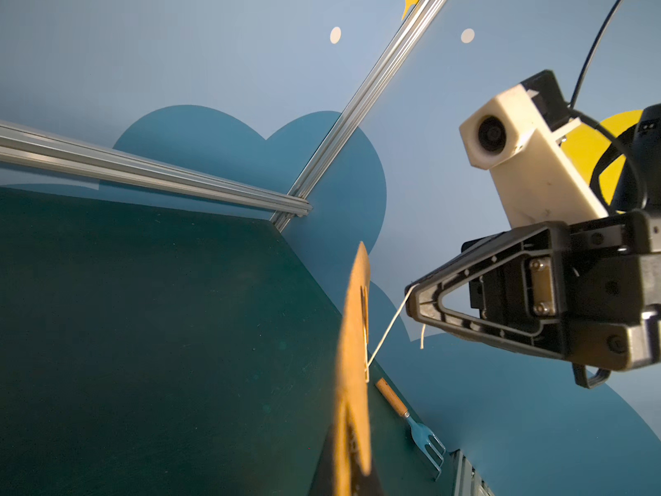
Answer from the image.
- Of the spot at (116, 112) and the spot at (497, 147), which one is farther from the camera?
- The spot at (116, 112)
- How far away does the spot at (408, 253) sit from the point where this was shot?
- 63 cm
- Where along the depth axis is the spot at (476, 102), counting from the camera?
- 57 cm
- What margin of depth does the spot at (633, 115) have over the spot at (658, 348)?
- 34 cm
- How far is the spot at (497, 147) located from the spot at (408, 253)?
- 48 cm
- Find the depth of the spot at (244, 243).
- 60 cm
- How far is it from the spot at (244, 243) over to the spot at (658, 348)?
- 59 cm
